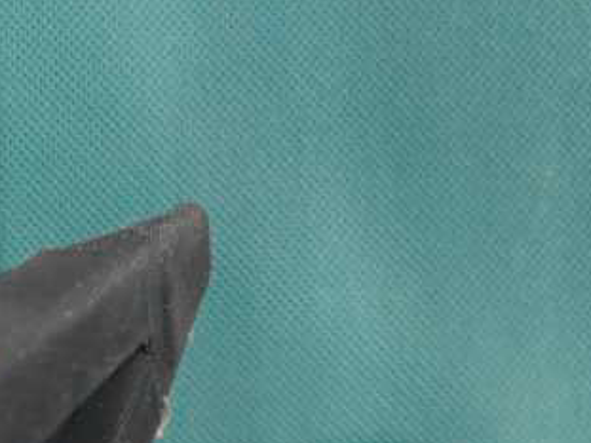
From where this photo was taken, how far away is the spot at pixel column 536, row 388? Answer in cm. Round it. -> 23 centimeters or so.
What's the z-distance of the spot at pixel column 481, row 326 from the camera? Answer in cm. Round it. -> That's 23 centimeters.
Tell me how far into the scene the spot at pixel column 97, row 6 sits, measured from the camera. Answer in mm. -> Its depth is about 229 millimeters.
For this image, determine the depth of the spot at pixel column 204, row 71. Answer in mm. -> 228 millimeters, roughly.
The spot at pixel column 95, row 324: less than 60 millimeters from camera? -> No
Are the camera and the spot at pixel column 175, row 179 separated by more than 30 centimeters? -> No
